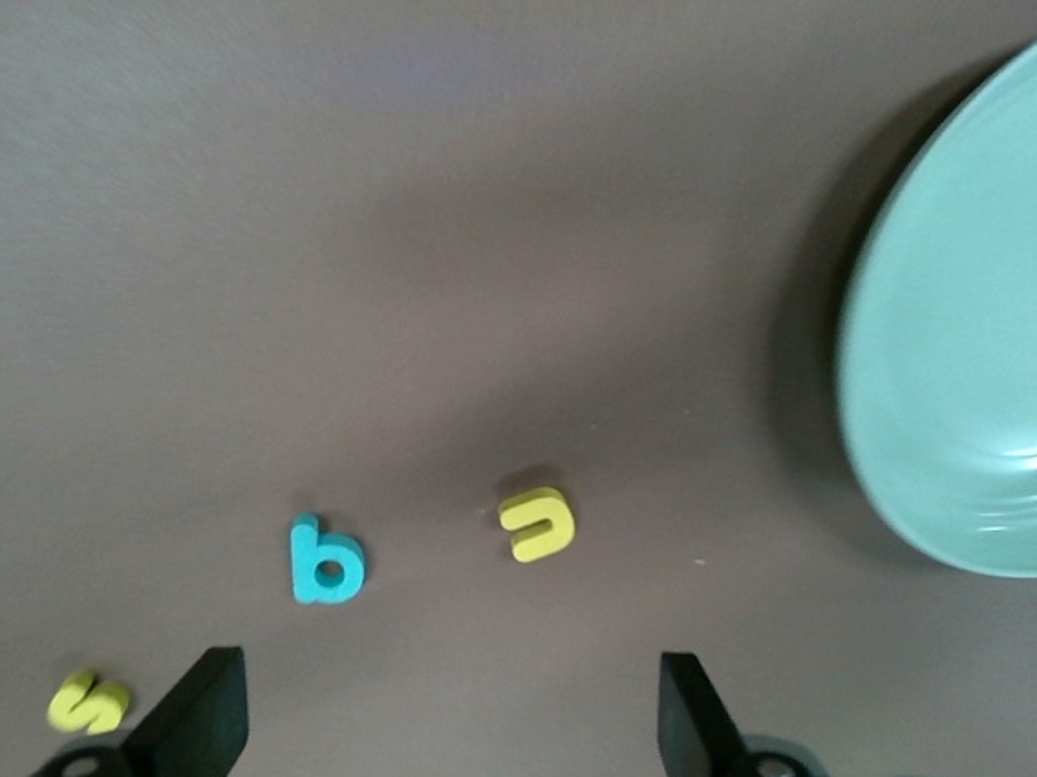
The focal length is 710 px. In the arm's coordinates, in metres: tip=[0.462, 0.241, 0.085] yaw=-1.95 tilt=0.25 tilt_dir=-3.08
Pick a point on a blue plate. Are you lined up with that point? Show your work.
Blue plate: pixel (962, 351)
Going straight down, the gripper lands at: (443, 495)
Gap right in the image: about 0.184 m
Gap up in the image: about 0.045 m
Image right, in the arm's axes = (cos(yaw), sin(yaw)) = (cos(-1.95), sin(-1.95)) = (-0.370, -0.929)
Image up, in the arm's axes = (-sin(yaw), cos(yaw)) = (0.929, -0.370)
Move = gap right * image right + gap up * image up = 0.184 * (-0.370, -0.929) + 0.045 * (0.929, -0.370) = (-0.026, -0.188) m
Target = tip + move = (0.462, 0.241) + (-0.026, -0.188) = (0.436, 0.053) m
Length of the move = sqrt((-0.026)^2 + (-0.188)^2) = 0.190 m
Lined up (within 0.02 m)? 0.190 >= 0.02, so no
